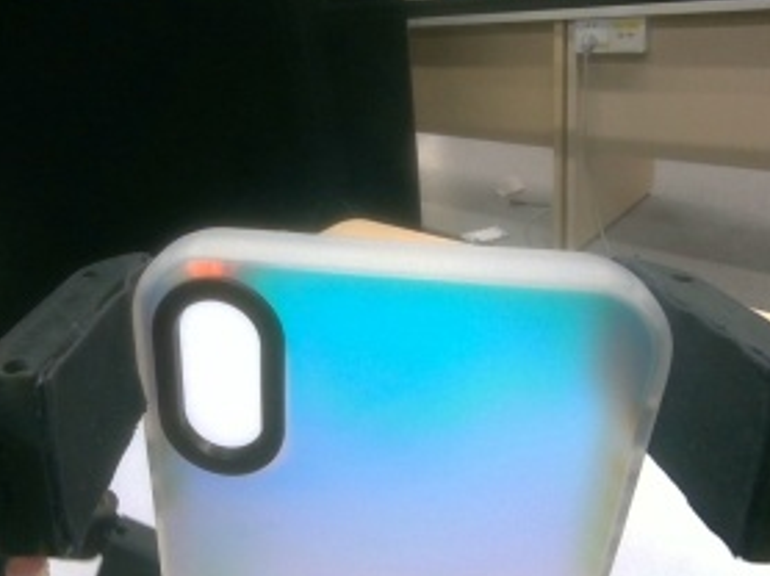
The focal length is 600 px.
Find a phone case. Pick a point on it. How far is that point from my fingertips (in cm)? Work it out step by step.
Where the fingertips would meet: pixel (369, 282), depth ≈ 11.2 cm
Phone case: pixel (405, 391), depth ≈ 8.3 cm
Ahead = object depth - fingertip depth = 8.3 - 11.2 = -2.9 cm
Right of the fingertips ≈ 0.3 cm
Down from the fingertips ≈ 1.3 cm
Total distance = sqrt(ahead^2 + right^2 + down^2) = sqrt((-2.9)^2 + 0.3^2 + 1.3^2) = 3.2 cm
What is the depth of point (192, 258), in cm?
8.0
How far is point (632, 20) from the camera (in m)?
1.386
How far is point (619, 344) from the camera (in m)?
0.079
